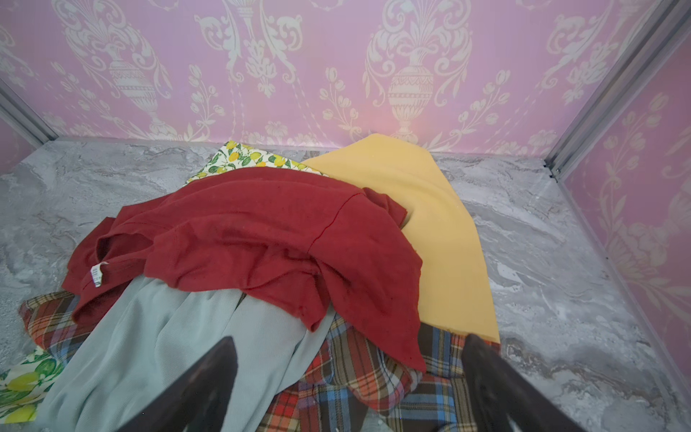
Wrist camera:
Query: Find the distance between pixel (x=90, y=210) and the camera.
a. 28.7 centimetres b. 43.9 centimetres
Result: b
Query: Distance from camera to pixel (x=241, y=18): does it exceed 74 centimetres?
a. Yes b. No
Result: b
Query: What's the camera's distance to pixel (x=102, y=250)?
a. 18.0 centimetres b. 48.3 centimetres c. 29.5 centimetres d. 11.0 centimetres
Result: c
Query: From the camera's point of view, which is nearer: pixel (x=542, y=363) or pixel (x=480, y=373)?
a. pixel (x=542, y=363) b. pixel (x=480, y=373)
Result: b
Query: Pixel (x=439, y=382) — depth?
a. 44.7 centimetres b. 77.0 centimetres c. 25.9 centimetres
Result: c
